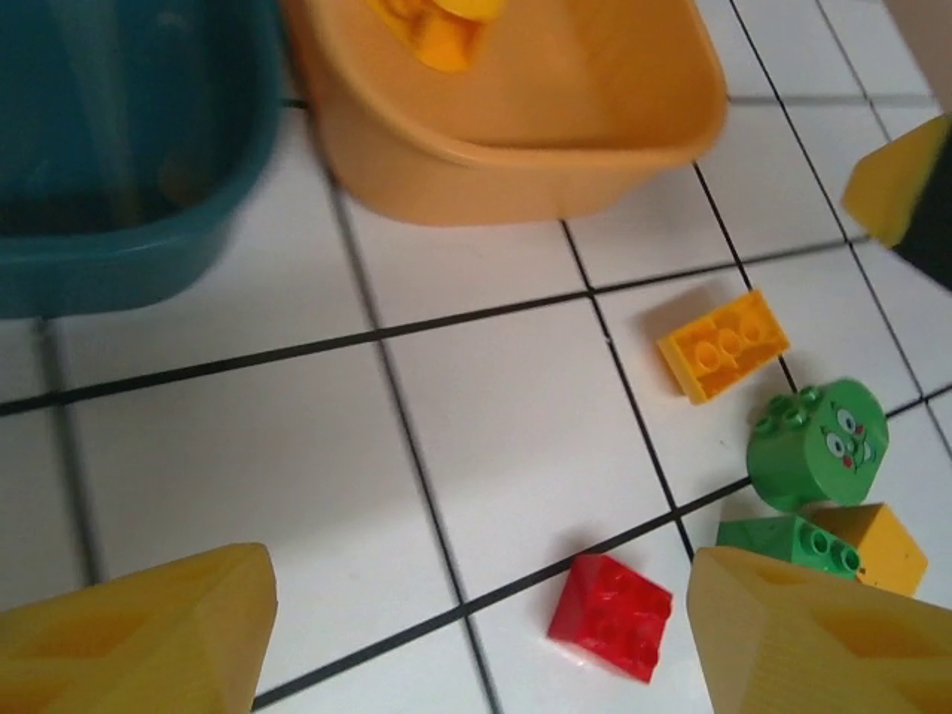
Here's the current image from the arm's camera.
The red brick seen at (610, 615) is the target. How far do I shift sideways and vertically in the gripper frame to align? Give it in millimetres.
Move the gripper 44 mm right and 91 mm down.
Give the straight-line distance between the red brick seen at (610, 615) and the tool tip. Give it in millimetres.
Approximately 123 mm.
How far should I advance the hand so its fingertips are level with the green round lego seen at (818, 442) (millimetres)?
I'd say 134 mm.
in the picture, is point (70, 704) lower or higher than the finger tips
Point (70, 704) is lower in the picture.
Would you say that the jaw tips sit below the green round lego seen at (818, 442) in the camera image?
Yes.
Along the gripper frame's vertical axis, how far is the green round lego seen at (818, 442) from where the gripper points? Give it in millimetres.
You'd move 66 mm down.
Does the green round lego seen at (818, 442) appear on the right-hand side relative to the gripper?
yes
